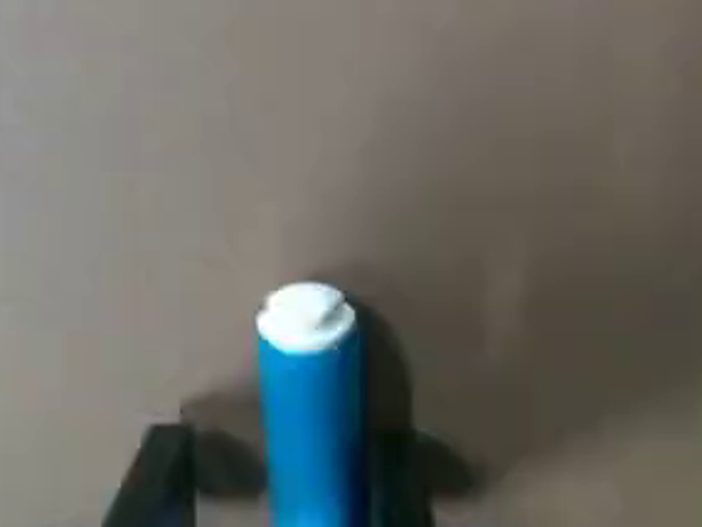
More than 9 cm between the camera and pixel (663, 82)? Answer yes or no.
Yes.
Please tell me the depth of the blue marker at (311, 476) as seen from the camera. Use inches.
6.0 in.
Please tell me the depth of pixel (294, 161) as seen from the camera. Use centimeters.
14.4 cm.
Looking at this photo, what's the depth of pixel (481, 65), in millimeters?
139 mm.
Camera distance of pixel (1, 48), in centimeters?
13.6 cm.
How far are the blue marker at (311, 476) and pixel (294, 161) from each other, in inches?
1.9 in.
